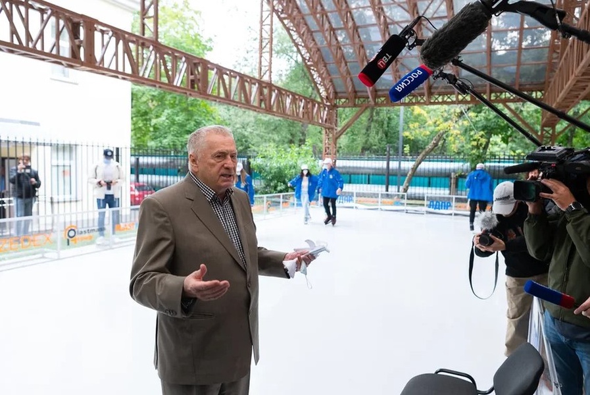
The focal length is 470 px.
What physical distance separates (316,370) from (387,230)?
27.8 feet

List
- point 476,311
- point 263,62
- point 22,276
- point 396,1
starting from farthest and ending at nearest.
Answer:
1. point 263,62
2. point 396,1
3. point 22,276
4. point 476,311

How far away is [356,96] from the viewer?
18.9m

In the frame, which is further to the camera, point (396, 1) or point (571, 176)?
point (396, 1)

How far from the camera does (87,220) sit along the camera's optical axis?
8.40 m

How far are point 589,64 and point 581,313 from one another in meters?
6.25

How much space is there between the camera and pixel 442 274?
732 centimetres

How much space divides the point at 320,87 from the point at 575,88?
33.8 feet

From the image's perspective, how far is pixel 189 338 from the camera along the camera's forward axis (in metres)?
1.93

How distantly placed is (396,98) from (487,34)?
1312 cm

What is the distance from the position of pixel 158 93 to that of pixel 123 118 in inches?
445

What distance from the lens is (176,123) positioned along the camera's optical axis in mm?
26031

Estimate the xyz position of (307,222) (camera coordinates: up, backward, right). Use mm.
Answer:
(-692, -12875, 341)

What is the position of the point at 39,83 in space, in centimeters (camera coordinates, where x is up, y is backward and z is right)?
(315, -1309, -711)

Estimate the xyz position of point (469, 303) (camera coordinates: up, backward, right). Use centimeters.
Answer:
(-129, -574, 212)

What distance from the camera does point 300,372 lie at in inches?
148

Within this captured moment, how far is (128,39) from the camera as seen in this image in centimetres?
867

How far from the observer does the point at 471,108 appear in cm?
2159

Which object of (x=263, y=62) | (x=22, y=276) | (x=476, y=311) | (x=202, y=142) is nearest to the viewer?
(x=202, y=142)

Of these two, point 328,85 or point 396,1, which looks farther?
point 328,85

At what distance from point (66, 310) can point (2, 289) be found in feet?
4.64

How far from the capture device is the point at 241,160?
12617 millimetres

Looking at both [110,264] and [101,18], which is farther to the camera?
[101,18]
